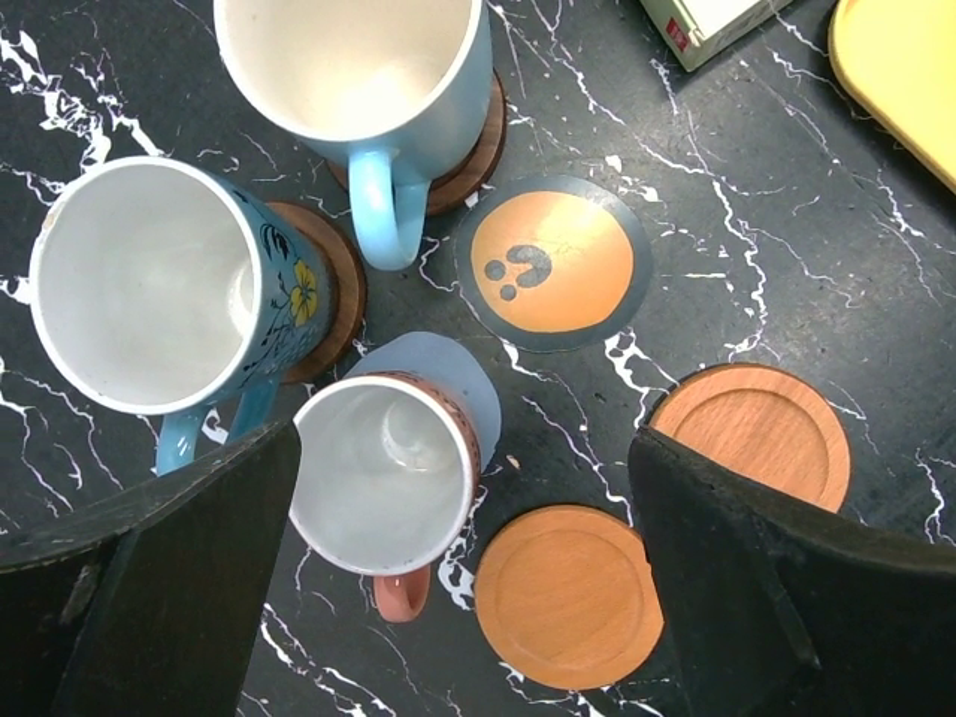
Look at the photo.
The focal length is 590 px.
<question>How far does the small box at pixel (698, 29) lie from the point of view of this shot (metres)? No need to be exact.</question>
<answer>0.23</answer>
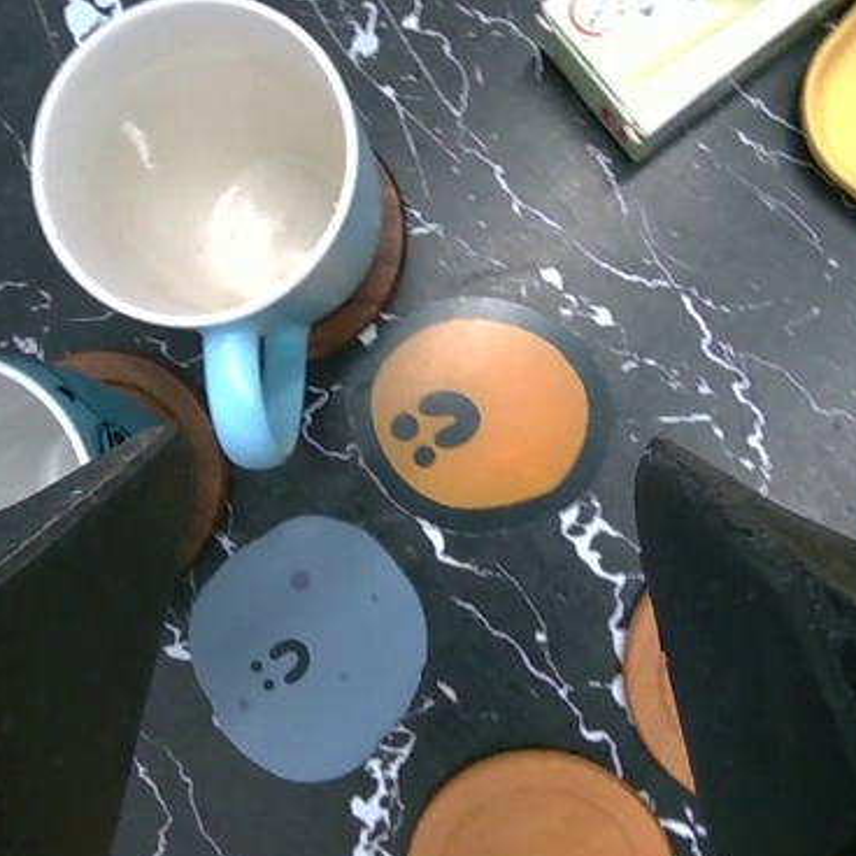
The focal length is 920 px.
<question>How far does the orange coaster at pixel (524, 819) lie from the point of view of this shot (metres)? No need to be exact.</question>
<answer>0.30</answer>
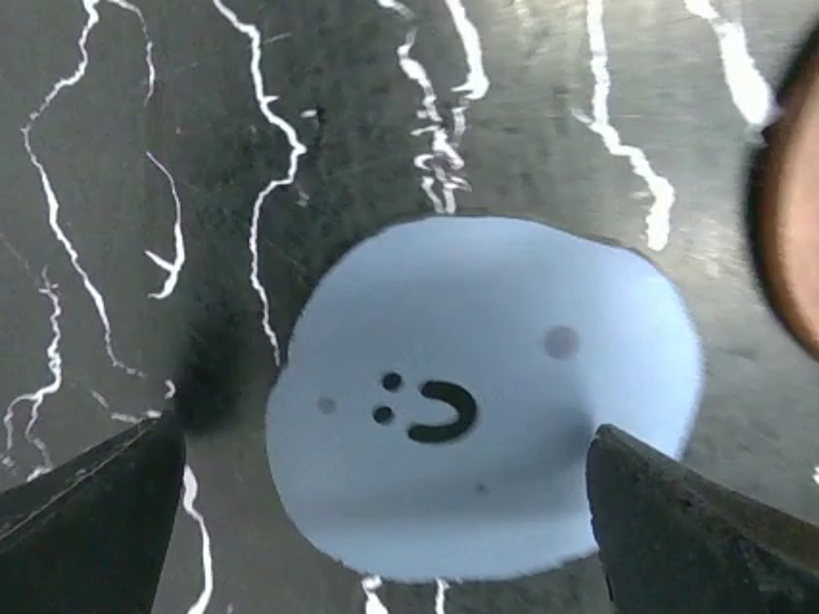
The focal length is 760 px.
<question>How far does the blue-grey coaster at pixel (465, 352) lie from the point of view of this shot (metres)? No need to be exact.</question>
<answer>0.15</answer>
